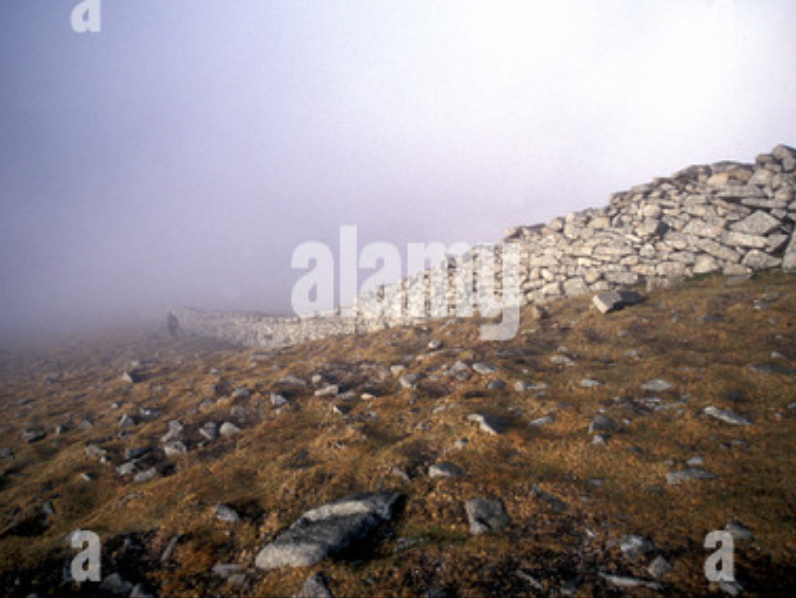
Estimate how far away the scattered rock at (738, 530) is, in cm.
379.1
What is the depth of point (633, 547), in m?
3.842
